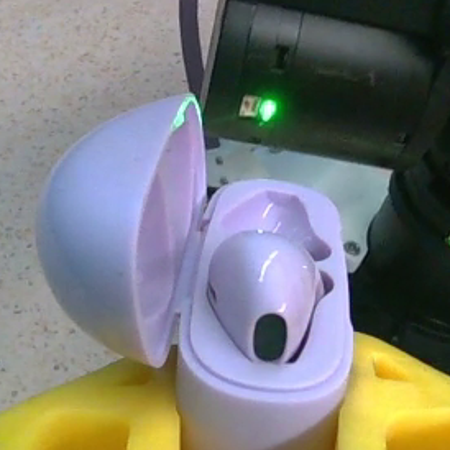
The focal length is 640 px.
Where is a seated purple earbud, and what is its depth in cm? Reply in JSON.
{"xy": [265, 280], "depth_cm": 6.8}
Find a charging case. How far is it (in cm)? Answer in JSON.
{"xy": [128, 229], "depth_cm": 6.5}
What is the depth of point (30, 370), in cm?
30.7
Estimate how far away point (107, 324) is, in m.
0.067
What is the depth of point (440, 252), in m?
0.198
